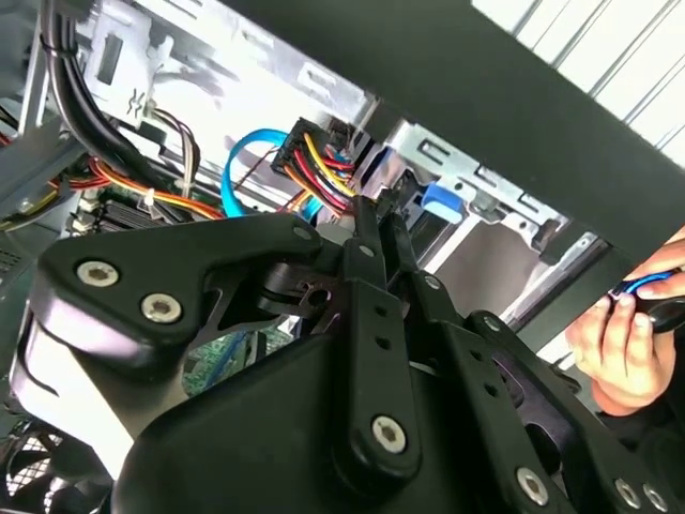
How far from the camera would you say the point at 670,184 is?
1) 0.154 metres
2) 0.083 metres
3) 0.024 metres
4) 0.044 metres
1
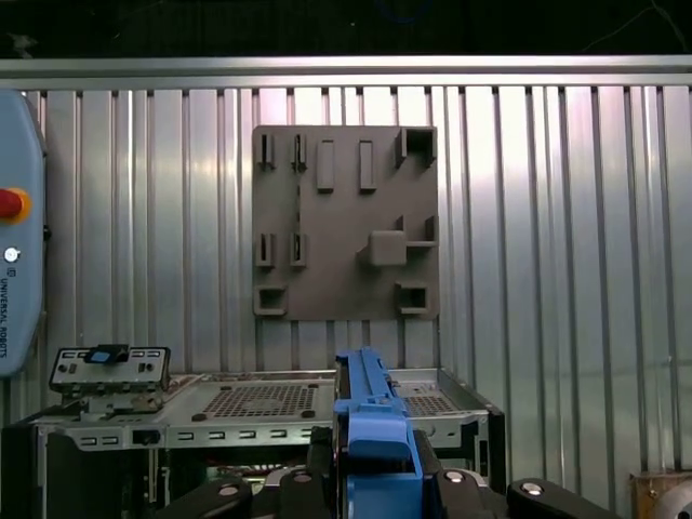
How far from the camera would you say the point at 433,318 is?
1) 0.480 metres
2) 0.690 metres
1
